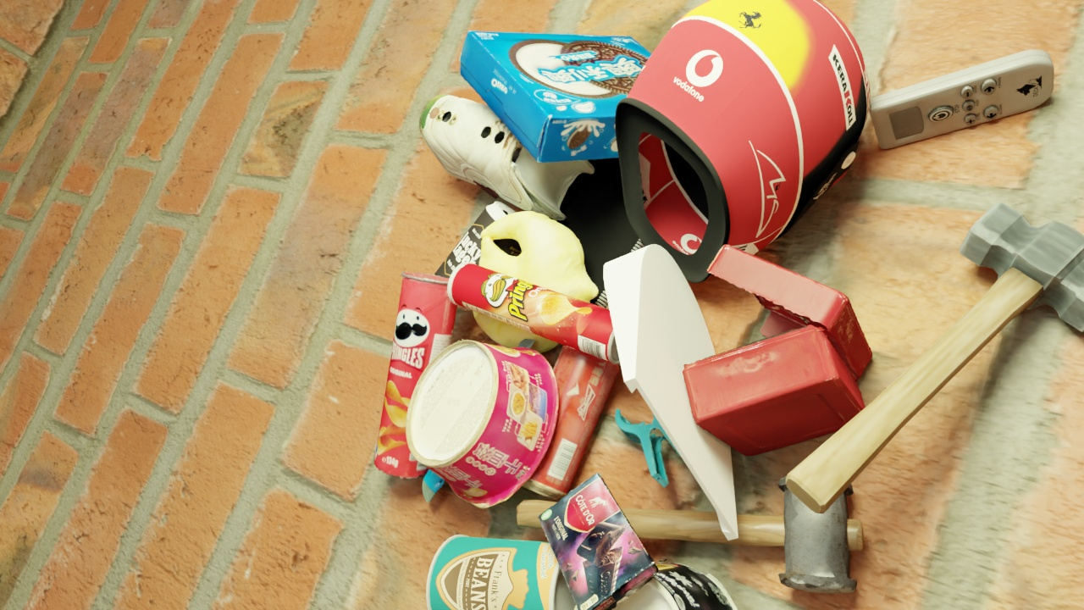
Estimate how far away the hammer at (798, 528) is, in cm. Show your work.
Edges: (517, 510), (856, 580)
True size parallel to the image plane ≈ 32.3 cm
Apparent size = √((856 - 517)² + (580 - 510)²) = 346 px
Focal length ≈ 780 px
Distance = focal length · true size / apparent size = 780 · 32.3 / 346 = 72.8 cm
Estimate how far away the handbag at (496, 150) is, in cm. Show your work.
Edges: (421, 113), (566, 193)
True size parallel to the image plane ≈ 20.5 cm
Apparent size = √((566 - 421)² + (193 - 113)²) = 166 px
Distance = focal length · true size / apparent size = 780 · 20.5 / 166 = 96.3 cm
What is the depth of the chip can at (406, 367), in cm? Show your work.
Edges: (432, 274), (398, 477)
True size parallel to the image plane ≈ 24.1 cm
Apparent size = √((432 - 398)² + (477 - 274)²) = 206 px
Distance = focal length · true size / apparent size = 780 · 24.1 / 206 = 91.3 cm
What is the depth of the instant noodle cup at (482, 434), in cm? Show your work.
Edges: (481, 341), (481, 508)
True size parallel to the image plane ≈ 17.6 cm
Apparent size = 508 - 341 = 167 px
Distance = focal length · true size / apparent size = 780 · 17.6 / 167 = 82.2 cm
